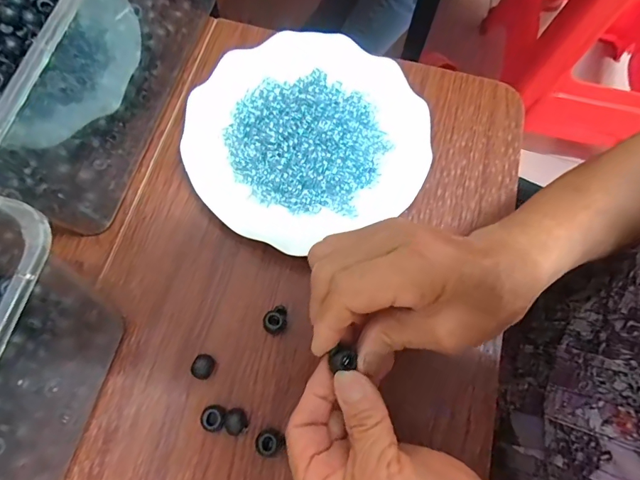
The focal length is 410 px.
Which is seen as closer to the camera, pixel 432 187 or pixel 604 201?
pixel 604 201

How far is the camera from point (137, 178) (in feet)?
1.057

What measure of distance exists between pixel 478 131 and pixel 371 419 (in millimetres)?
257

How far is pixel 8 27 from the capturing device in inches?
12.68

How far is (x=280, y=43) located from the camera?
1.113 feet

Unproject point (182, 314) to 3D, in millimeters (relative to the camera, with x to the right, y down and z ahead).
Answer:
(-96, 52, 288)

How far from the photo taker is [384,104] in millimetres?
328

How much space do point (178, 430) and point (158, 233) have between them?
0.457 feet

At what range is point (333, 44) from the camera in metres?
0.341

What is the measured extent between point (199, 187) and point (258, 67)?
0.382 feet

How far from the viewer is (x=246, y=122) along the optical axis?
31.7 centimetres

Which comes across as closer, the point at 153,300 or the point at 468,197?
the point at 153,300

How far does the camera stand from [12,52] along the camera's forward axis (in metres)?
0.324

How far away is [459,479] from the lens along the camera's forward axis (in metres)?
0.200

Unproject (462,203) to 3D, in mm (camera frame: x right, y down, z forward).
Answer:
(112, -29, 324)

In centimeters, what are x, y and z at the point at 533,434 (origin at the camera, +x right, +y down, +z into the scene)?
(15.6, 14.2, 30.1)

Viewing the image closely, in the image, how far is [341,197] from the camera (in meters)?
0.303

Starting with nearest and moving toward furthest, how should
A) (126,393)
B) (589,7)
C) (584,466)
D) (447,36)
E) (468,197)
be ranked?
(584,466) < (126,393) < (468,197) < (589,7) < (447,36)

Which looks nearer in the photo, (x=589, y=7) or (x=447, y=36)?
(x=589, y=7)

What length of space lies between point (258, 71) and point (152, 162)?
114mm

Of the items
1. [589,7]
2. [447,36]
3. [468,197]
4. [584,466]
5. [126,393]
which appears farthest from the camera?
[447,36]

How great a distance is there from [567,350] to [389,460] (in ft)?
0.582

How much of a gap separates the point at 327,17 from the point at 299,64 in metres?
0.508
